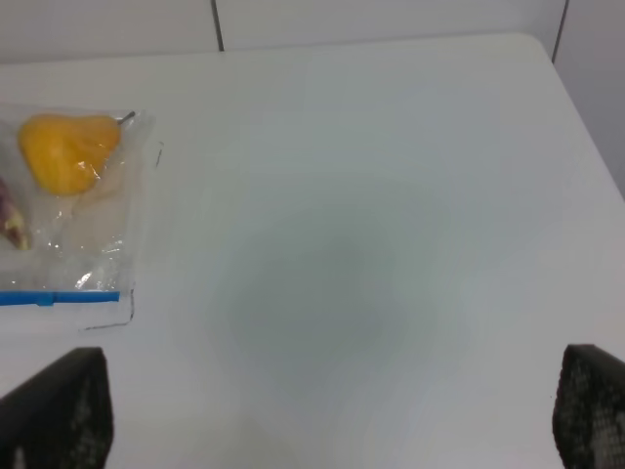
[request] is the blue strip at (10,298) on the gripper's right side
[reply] nope
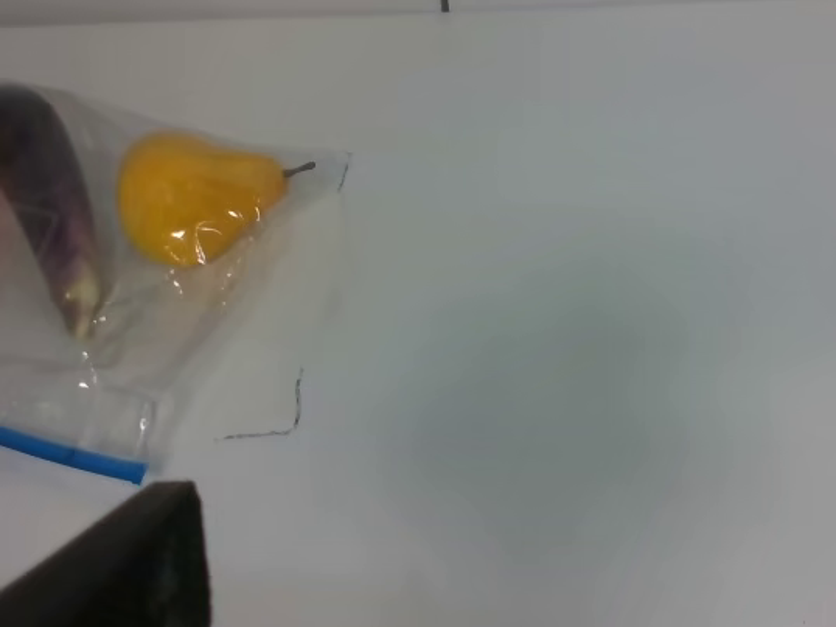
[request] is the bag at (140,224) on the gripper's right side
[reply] nope
